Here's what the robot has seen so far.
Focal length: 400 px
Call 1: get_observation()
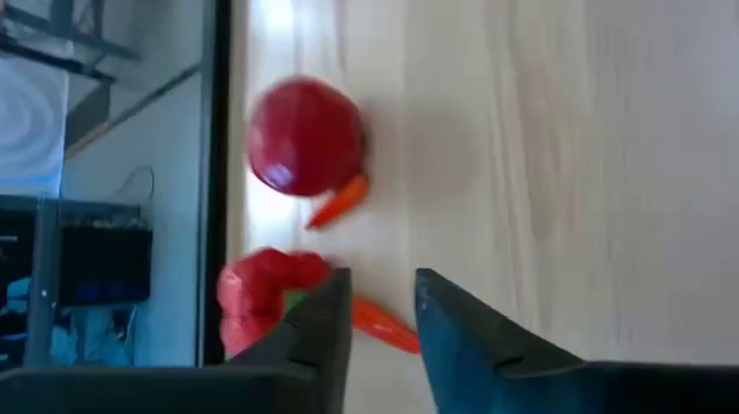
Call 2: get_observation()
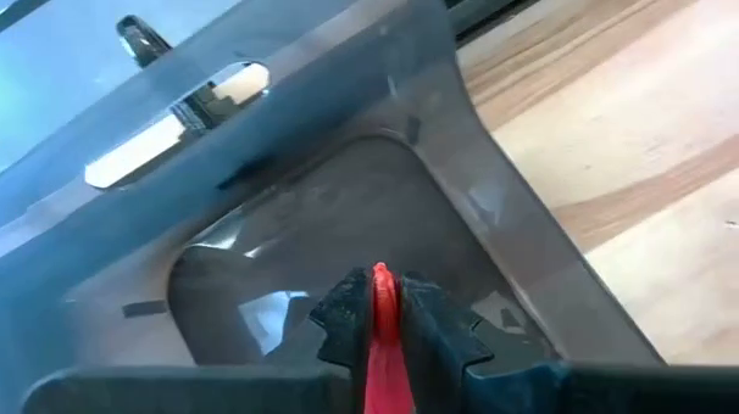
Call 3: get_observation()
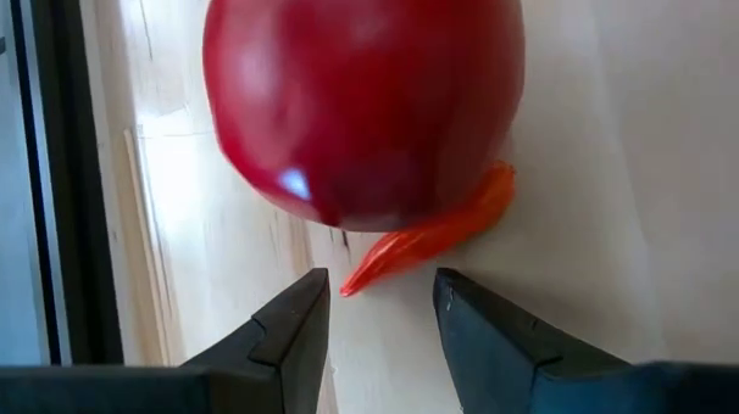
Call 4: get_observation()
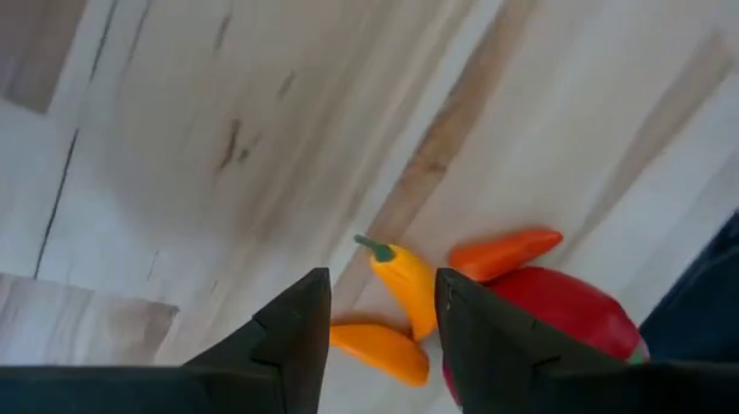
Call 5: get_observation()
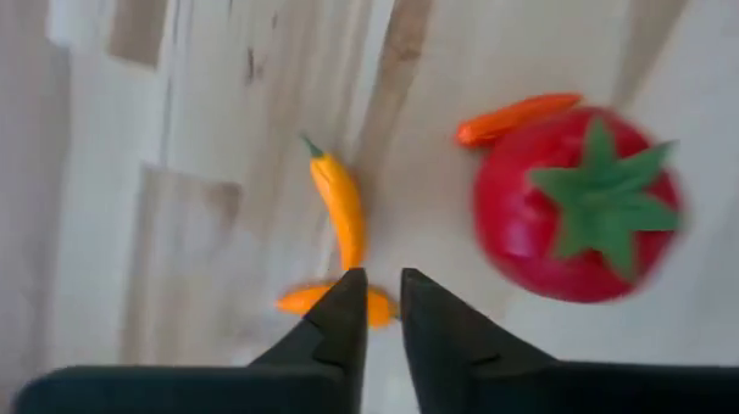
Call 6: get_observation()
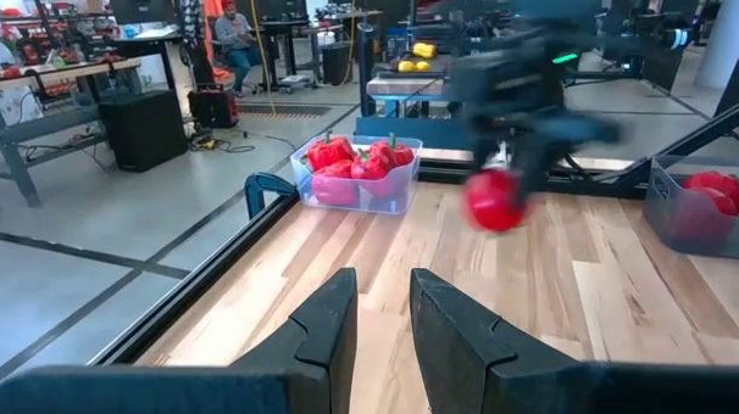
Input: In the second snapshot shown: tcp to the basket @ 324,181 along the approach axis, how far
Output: 61mm
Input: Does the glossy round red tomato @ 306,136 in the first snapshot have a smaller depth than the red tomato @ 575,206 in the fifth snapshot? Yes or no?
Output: No
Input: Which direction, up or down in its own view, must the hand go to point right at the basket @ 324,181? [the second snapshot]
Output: Up
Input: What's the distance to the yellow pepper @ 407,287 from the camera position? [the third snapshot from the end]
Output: 130mm
